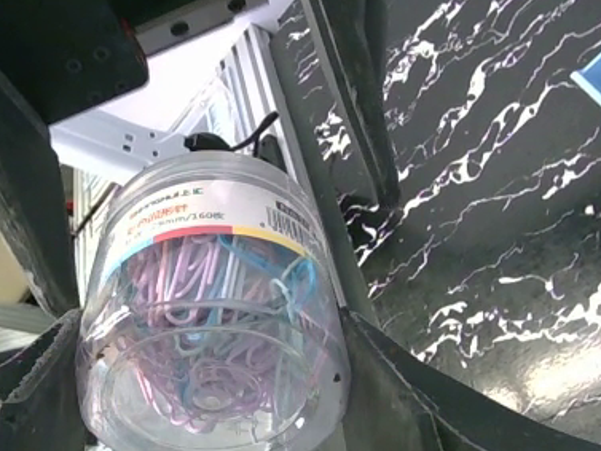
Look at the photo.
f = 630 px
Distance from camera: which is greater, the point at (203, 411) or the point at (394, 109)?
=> The point at (394, 109)
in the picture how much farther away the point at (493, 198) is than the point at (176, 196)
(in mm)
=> ~375 millimetres
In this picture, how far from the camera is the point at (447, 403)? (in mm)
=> ~90 millimetres
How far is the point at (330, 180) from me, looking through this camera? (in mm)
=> ~665 millimetres
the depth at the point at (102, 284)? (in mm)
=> ~125 millimetres
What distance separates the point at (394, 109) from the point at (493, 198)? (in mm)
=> ~155 millimetres
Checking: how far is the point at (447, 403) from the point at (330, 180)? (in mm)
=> ~579 millimetres
